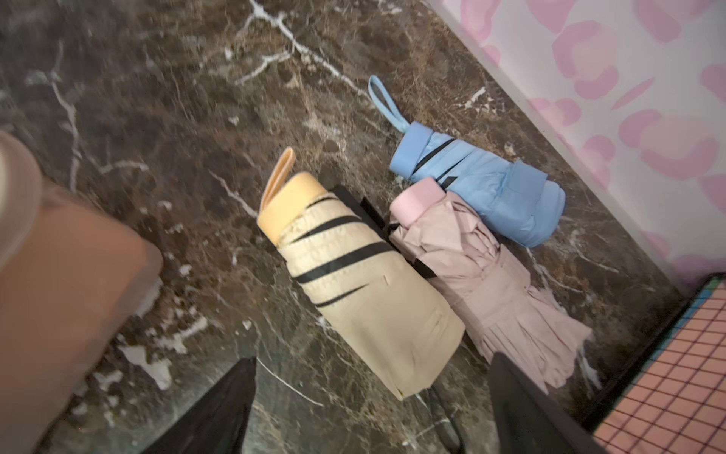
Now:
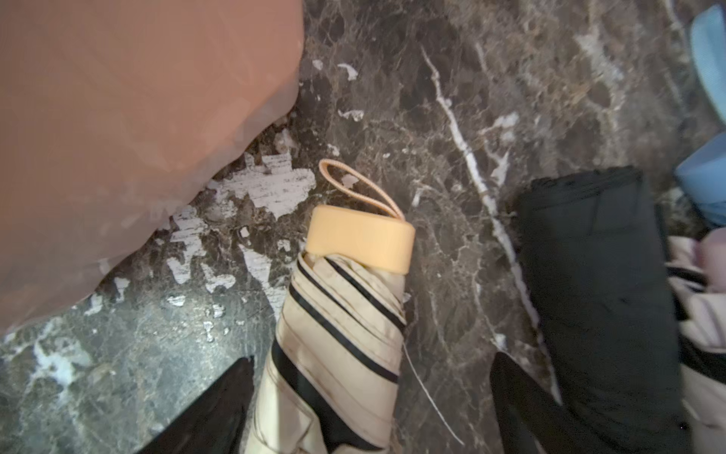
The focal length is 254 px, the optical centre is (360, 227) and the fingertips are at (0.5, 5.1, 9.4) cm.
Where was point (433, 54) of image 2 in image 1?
[217, 171]
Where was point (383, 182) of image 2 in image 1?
[208, 259]
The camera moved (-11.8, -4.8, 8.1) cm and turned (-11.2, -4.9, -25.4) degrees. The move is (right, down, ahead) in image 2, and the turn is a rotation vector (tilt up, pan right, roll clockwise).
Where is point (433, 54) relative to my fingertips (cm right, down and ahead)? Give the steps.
Match in image 1: (217, 171)
Lens distortion: small
Without the rotation = (217, 171) rotated by (11.2, 4.9, 25.4) degrees = (283, 65)
Shift in x = 283 - 433 = -150 px
Pixels from centre = 283 - 360 = -77 px
Depth = (focal length * move right - pixels from centre * move ahead) / shift = (254 * (-11.8) - (-77) * 8.1) / (-150) = (-2997.2 - (-623.7)) / (-150) = -2373.5 / (-150) = 15.8 cm
Right of the camera ≈ 4.6 cm
Down from the camera ≈ -10.0 cm
From the fingertips = (right, down, depth) - fingertips = (4.6, -10.0, 15.8) - (0.5, 5.1, 9.4) = (4.1, -15.1, 6.4) cm
Between the fingers? no
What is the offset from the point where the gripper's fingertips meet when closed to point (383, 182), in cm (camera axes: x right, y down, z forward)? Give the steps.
Match in image 1: (208, 259)
Lens distortion: small
Without the rotation = (208, 259) rotated by (11.2, 4.9, 25.4) degrees = (245, 149)
Shift in x = 245 - 383 = -138 px
Pixels from centre = 245 - 360 = -115 px
Depth = (focal length * move right - pixels from centre * move ahead) / shift = (254 * (-11.8) - (-115) * 8.1) / (-138) = (-2997.2 - (-931.5)) / (-138) = -2065.7 / (-138) = 15.0 cm
Right of the camera ≈ 1.4 cm
Down from the camera ≈ -2.5 cm
From the fingertips = (right, down, depth) - fingertips = (1.4, -2.5, 15.0) - (0.5, 5.1, 9.4) = (0.9, -7.6, 5.6) cm
Between the fingers? no
